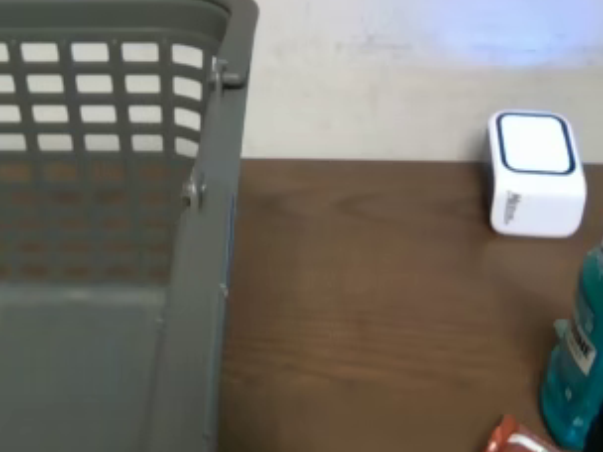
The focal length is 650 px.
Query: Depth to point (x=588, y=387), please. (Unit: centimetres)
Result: 42.6
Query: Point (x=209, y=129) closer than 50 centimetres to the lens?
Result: Yes.
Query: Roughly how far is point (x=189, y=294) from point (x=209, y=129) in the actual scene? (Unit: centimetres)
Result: 8.8
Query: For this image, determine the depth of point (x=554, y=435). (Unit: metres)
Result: 0.463
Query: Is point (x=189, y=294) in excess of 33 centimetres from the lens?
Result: No.
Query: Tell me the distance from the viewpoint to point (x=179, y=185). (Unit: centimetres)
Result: 45.5
